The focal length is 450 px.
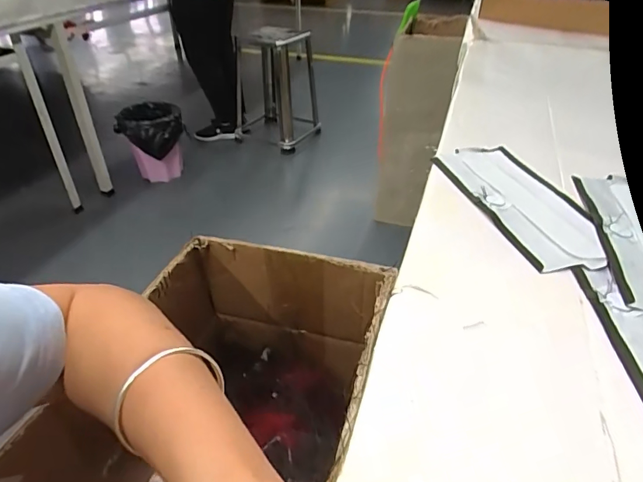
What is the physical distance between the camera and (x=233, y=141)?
6.889 ft

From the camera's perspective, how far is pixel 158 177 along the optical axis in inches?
71.01

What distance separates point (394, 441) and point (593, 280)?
0.237 m

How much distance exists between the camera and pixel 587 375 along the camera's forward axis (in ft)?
1.031

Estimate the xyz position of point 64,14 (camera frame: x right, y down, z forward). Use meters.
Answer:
(-0.796, -0.702, 1.389)

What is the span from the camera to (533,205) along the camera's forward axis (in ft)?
1.583

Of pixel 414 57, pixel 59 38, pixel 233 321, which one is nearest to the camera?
pixel 233 321

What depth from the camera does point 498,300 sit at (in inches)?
14.50

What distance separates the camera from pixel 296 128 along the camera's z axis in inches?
89.45

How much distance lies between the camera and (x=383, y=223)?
1.538 m

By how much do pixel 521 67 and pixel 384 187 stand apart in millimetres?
747

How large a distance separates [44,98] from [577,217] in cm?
167.4

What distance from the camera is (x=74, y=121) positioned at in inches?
62.83

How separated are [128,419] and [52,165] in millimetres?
1726

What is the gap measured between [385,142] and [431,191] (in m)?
1.007

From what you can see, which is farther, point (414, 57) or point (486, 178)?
point (414, 57)

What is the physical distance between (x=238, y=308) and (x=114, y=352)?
1.013 feet

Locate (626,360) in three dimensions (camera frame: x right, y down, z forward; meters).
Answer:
(0.220, 0.087, 0.324)

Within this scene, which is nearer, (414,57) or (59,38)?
(414,57)

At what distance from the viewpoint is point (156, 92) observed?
2673mm

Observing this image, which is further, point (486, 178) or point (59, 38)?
point (59, 38)

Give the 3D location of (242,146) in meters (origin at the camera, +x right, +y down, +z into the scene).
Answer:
(-0.354, -0.425, 2.012)

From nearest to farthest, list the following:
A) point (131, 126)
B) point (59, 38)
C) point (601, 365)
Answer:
point (601, 365)
point (59, 38)
point (131, 126)
